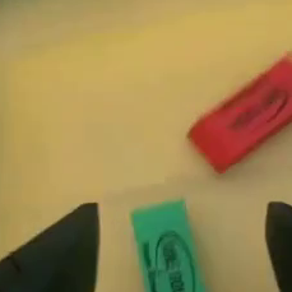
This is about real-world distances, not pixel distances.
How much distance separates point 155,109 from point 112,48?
1.43 inches

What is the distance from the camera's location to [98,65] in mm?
178

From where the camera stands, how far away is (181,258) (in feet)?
0.442

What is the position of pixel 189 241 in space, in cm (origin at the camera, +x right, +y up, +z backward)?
(1.4, -3.2, -13.6)

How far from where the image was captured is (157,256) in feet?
0.447

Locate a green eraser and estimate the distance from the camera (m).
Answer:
(174, 279), 0.133 m

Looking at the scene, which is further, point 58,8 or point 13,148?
point 58,8

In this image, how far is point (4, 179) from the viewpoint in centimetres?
16.5

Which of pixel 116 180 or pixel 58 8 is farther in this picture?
pixel 58 8

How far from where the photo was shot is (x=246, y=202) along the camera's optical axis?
0.143 metres

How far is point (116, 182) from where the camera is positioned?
15.5 centimetres

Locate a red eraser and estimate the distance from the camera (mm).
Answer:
(258, 114), 150 mm

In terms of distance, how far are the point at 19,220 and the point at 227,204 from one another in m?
0.078

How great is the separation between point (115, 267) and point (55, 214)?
31mm

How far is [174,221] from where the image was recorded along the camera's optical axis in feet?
0.458

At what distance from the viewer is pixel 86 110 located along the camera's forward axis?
0.170 metres

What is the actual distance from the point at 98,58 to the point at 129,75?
0.017 meters

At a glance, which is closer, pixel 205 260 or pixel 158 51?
pixel 205 260

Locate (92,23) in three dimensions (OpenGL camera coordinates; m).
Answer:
(-0.024, 0.055, -0.187)
